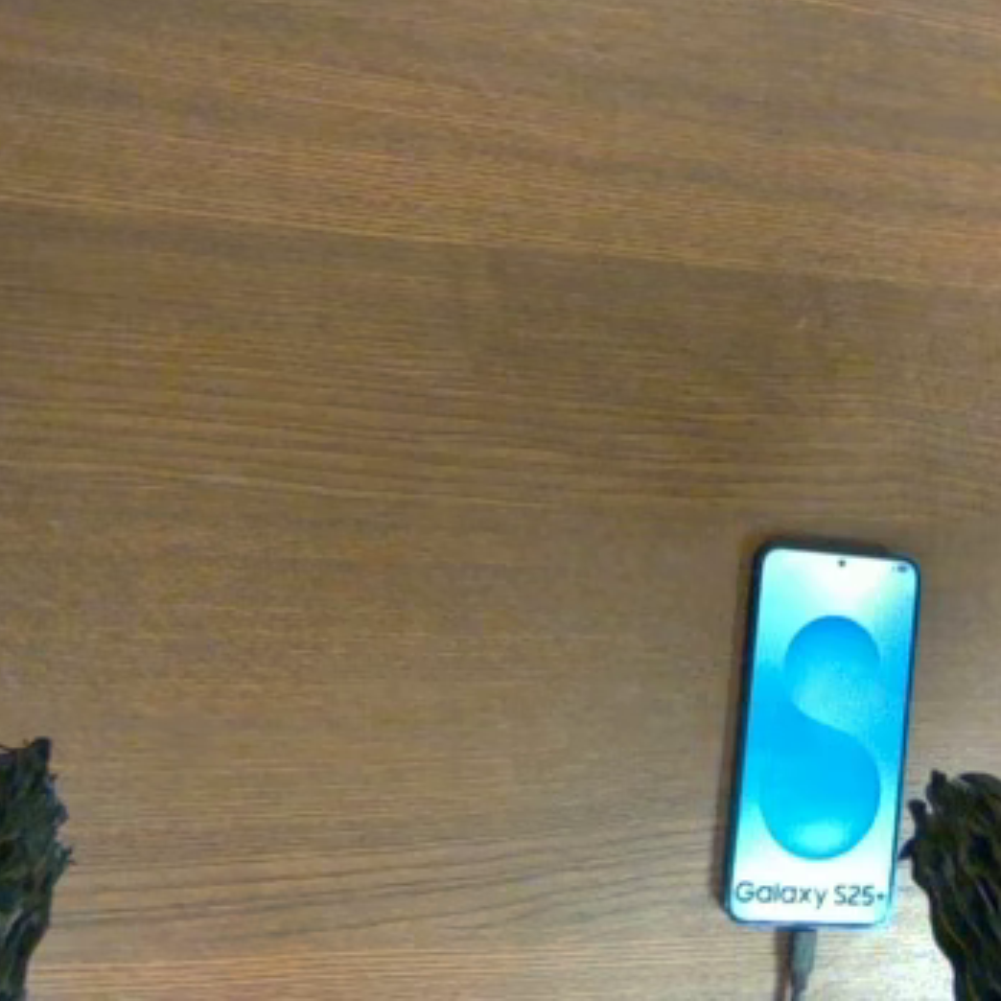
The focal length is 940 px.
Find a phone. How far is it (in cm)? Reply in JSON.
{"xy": [835, 596], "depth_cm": 39.8}
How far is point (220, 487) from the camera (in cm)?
35.8
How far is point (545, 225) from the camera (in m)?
0.39
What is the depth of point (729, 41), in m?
0.41
